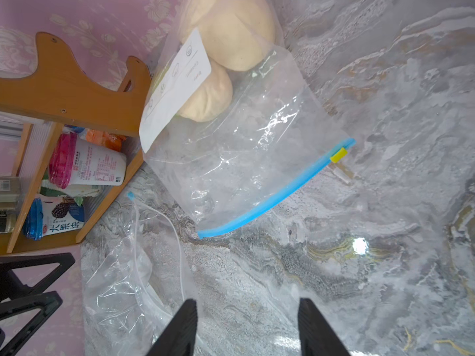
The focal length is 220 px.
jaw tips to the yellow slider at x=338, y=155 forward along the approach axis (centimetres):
15
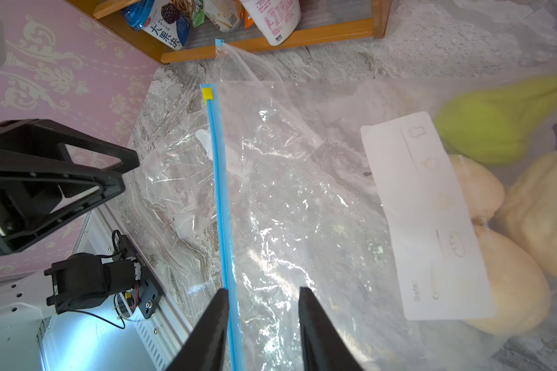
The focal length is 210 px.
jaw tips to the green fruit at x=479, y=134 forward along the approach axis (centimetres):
12
